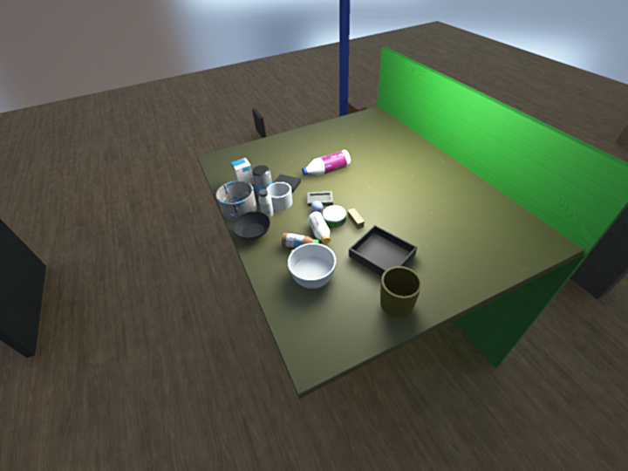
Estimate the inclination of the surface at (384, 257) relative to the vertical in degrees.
roughly 90 deg
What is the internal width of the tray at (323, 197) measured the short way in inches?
roughly 2 in
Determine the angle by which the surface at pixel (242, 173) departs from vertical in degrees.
roughly 1 deg
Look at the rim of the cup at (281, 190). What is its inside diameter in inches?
roughly 3 in
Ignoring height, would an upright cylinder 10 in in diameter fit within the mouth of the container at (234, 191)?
no
